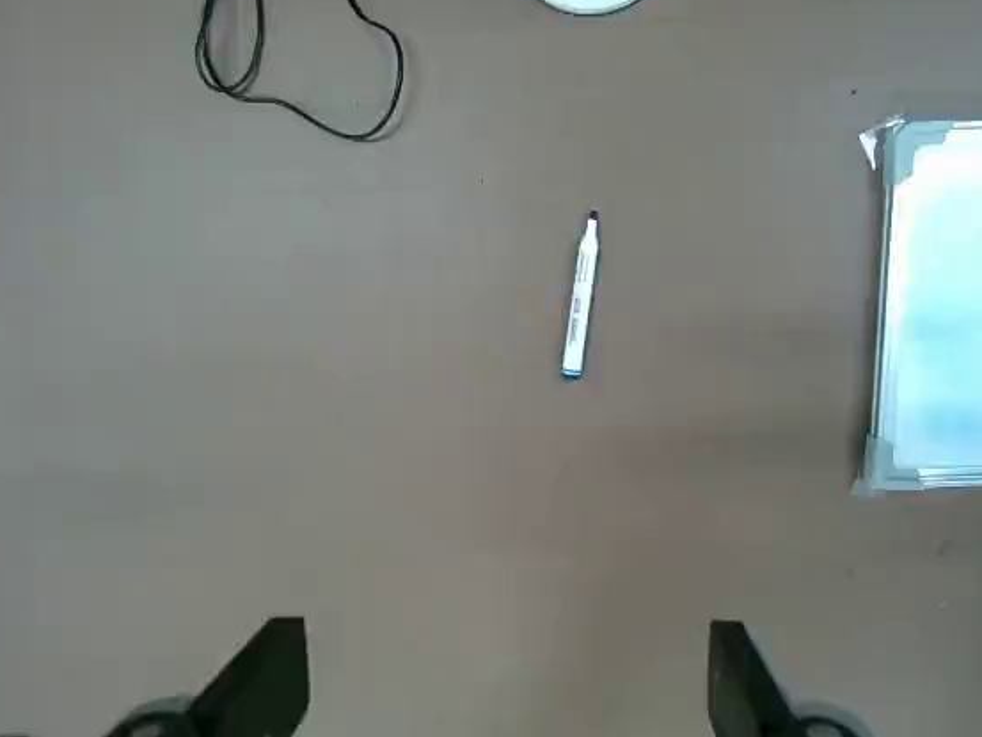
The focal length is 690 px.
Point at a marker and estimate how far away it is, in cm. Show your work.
Pixel: (583, 301)
Edge pixels: (570, 379), (593, 214)
Apparent size = √((593 - 570)² + (379 - 214)²) = 167 px
Actual size ≈ 13.6 cm
Depth = focal length × actual size / apparent size = 690 × 13.6 / 167 = 56.2 cm
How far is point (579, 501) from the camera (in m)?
0.61
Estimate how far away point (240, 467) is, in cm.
61.0
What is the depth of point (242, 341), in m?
0.59
